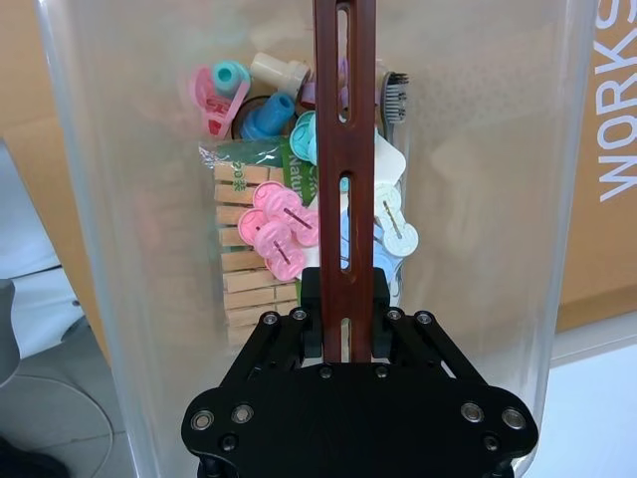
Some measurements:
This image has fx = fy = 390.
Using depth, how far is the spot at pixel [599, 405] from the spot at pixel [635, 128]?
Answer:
Approx. 262 mm.
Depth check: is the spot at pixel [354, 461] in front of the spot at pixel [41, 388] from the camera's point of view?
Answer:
Yes.
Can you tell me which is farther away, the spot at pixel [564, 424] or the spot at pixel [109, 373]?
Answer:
The spot at pixel [109, 373].
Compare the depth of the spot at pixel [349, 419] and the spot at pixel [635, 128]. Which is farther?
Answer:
The spot at pixel [635, 128].
